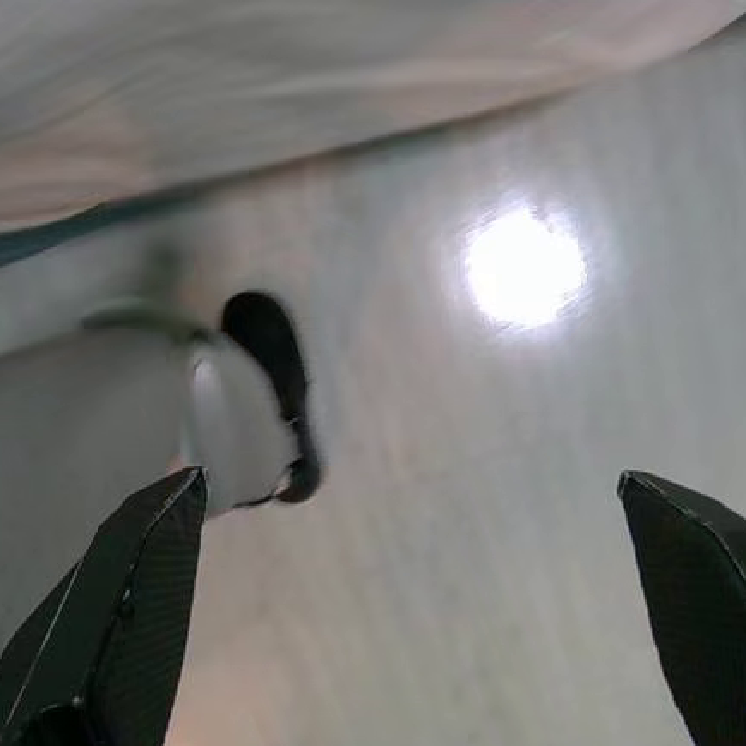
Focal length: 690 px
The estimated width of the bright glare @ (x=525, y=268) is 103 mm.
